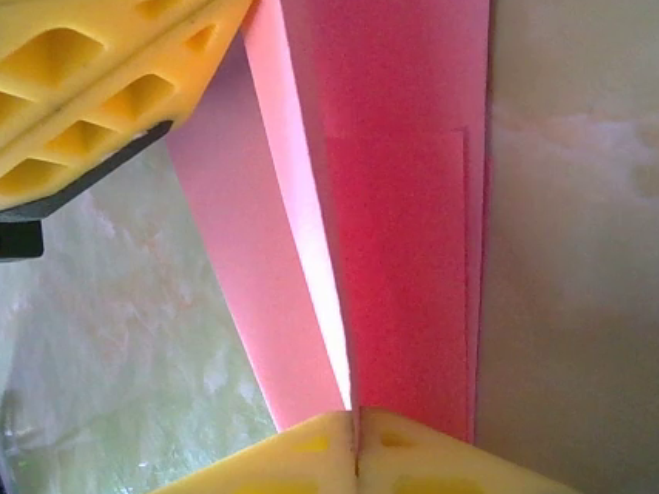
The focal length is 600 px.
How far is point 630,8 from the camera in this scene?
0.07m

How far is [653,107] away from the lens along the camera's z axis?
0.06 metres

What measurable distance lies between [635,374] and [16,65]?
0.08 meters

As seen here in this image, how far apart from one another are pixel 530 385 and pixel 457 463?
0.048 ft

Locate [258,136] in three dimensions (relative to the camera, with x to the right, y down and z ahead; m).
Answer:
(-0.015, -0.023, 0.127)

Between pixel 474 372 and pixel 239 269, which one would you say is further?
pixel 239 269

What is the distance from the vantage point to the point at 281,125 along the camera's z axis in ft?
0.37

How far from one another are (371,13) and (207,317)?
0.287 ft

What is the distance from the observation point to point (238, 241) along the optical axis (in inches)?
5.40

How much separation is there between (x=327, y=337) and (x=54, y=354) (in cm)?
19.8

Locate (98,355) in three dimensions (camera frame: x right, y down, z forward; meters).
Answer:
(-0.083, 0.039, 0.221)

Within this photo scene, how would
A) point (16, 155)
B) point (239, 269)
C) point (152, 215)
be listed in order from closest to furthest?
point (16, 155) < point (239, 269) < point (152, 215)

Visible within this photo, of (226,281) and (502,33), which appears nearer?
(502,33)

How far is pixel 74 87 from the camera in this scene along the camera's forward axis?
0.08 m

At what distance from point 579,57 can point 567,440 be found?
0.05 m

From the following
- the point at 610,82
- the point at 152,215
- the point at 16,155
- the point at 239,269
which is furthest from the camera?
the point at 152,215

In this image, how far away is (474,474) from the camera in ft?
0.24

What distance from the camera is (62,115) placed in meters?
0.08

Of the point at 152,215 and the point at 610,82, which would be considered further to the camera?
the point at 152,215

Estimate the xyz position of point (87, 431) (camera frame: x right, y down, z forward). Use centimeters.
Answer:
(-9.2, 7.0, 23.5)

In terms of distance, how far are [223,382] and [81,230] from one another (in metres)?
0.11

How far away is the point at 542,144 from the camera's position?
0.247ft

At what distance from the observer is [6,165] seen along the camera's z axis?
0.09 metres
